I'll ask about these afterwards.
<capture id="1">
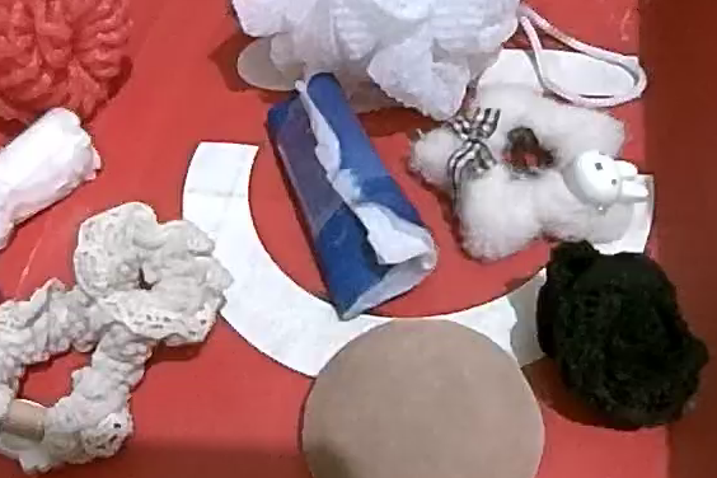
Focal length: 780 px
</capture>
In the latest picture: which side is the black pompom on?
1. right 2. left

1

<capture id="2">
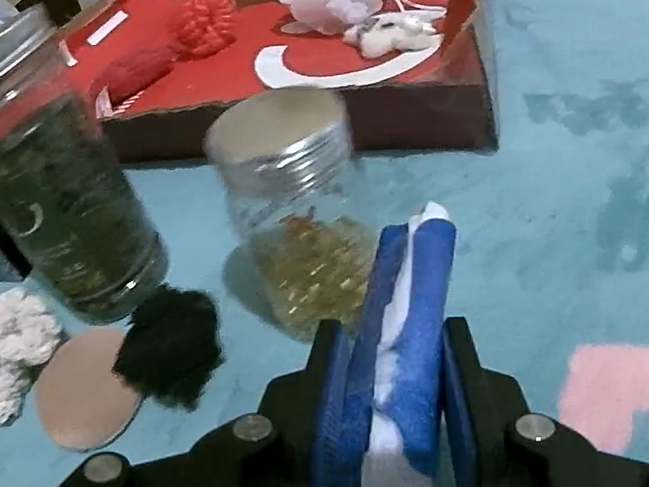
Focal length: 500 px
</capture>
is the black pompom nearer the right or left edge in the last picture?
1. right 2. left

2

